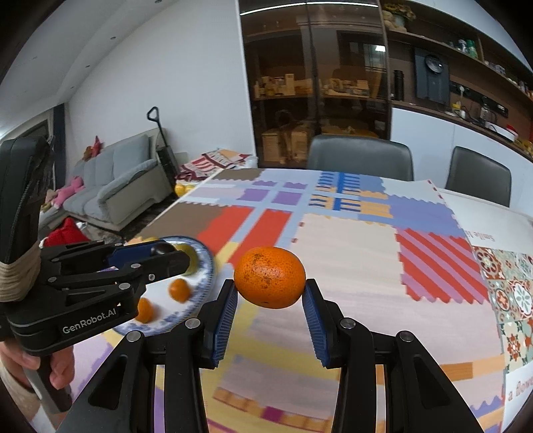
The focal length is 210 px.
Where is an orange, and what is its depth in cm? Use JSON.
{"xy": [270, 277], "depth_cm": 10.3}
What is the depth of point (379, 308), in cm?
22.6
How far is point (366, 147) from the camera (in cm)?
58.8
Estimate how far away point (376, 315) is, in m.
0.22
